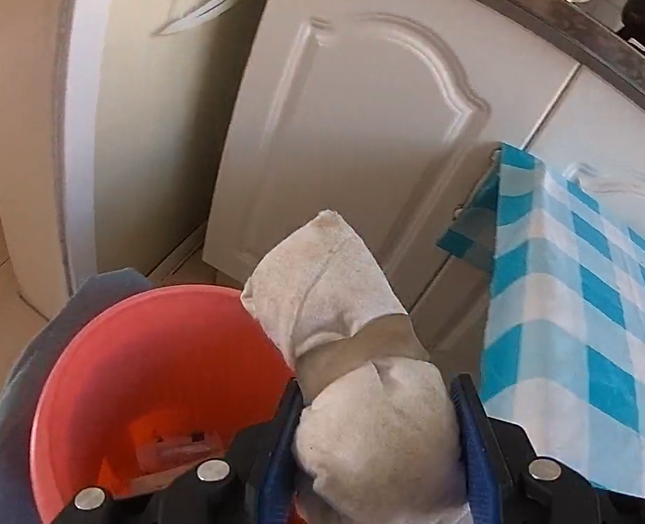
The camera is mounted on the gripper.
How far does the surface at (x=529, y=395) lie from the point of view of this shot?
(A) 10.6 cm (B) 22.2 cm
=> (B)
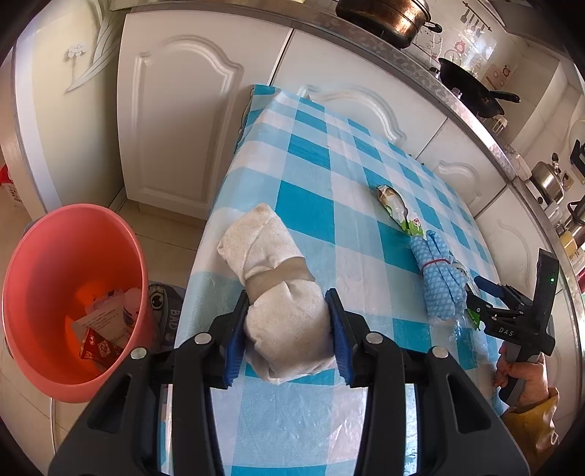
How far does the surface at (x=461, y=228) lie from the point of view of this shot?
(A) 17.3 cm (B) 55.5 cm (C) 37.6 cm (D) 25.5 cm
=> (C)
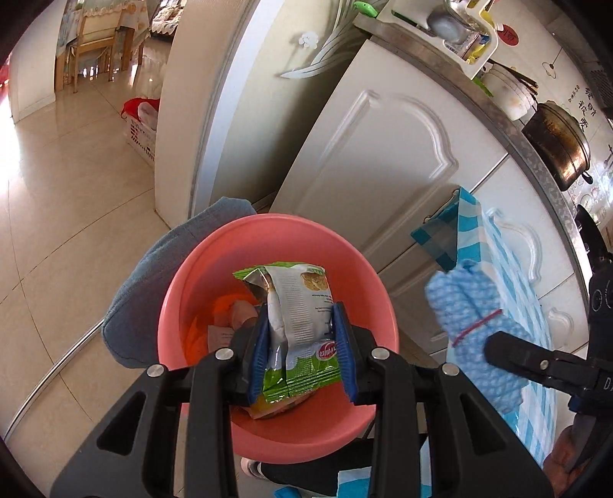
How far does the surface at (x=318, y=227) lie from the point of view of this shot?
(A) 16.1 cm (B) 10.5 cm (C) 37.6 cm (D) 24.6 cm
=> (D)
